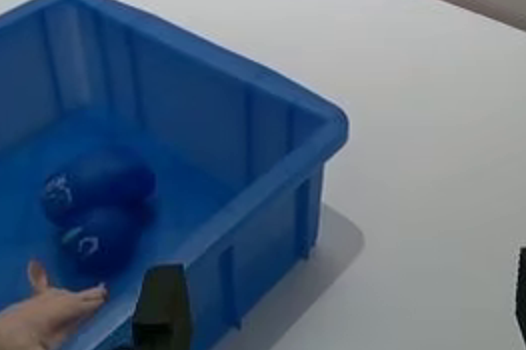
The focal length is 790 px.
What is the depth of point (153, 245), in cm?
35.1
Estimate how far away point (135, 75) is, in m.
0.391
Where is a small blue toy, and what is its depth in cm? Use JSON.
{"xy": [109, 177], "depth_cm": 33.2}
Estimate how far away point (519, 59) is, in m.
0.493
